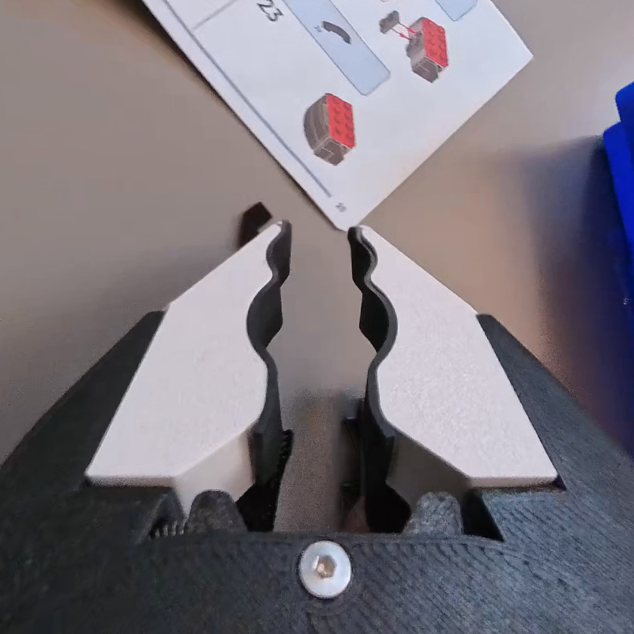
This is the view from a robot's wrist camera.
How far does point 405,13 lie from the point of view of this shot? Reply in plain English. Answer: From the lens, point 405,13 is about 6.9 inches away.
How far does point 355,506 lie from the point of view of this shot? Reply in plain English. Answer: From the lens, point 355,506 is about 6.9 inches away.
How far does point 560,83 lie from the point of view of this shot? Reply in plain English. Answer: From the lens, point 560,83 is about 7.6 inches away.
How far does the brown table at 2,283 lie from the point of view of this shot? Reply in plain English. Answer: From the lens, the brown table at 2,283 is about 5.9 inches away.
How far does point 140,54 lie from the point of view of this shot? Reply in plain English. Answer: From the lens, point 140,54 is about 6.1 inches away.
